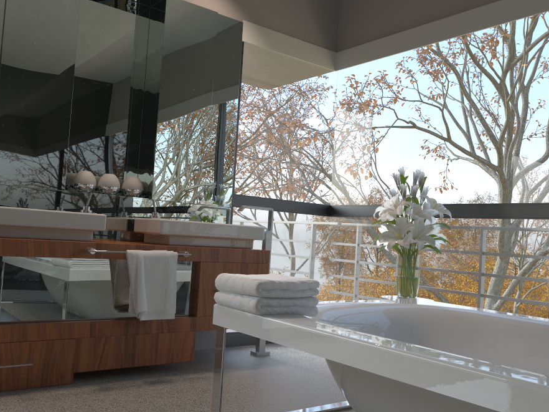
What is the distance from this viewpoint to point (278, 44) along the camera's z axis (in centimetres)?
416

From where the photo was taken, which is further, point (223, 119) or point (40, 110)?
point (223, 119)

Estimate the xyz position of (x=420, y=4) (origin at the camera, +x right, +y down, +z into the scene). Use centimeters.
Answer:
(103, -142, 393)

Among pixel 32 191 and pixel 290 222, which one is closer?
pixel 32 191

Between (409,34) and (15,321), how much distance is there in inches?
124

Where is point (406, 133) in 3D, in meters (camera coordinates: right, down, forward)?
(1.50, -0.82, 6.34)

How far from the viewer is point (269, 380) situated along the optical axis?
3056 millimetres

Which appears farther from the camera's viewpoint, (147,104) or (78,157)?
(147,104)

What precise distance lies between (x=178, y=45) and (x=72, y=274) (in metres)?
1.68

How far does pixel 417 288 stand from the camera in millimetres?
3259

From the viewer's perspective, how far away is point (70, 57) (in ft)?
10.4

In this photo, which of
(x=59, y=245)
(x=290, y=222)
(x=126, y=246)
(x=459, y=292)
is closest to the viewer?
(x=59, y=245)

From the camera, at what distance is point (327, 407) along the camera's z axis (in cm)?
256

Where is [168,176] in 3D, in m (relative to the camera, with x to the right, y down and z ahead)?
(-0.69, -0.19, 3.55)

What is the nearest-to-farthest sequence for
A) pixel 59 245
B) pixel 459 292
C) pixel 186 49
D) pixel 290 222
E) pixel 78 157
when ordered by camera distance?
1. pixel 59 245
2. pixel 78 157
3. pixel 186 49
4. pixel 459 292
5. pixel 290 222

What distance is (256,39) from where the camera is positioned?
13.2ft

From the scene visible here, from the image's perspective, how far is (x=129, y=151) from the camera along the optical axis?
3636mm

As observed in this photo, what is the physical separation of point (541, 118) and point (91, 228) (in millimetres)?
4162

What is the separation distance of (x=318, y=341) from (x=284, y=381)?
141cm

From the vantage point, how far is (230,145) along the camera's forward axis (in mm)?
3881

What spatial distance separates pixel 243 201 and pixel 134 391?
1.66m

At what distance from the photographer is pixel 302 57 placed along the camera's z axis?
4.31 meters

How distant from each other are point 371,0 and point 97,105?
225 cm
